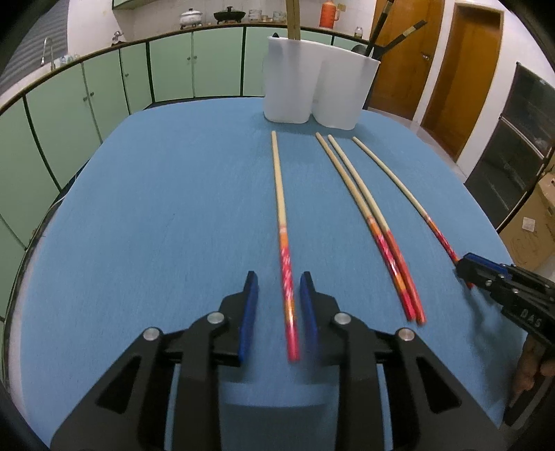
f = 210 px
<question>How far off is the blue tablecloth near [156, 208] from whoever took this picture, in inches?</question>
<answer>The depth is 6.0 in.</answer>
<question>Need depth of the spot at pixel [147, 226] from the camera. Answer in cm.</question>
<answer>13.9 cm or so.</answer>
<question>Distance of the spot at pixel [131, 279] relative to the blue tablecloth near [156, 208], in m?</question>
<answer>Just about 0.063 m.</answer>
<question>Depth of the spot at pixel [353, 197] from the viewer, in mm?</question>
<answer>Close to 182 mm.</answer>
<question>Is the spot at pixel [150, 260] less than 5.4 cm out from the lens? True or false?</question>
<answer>False.</answer>
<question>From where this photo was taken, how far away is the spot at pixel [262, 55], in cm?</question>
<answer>I'd estimate 136.4 cm.</answer>
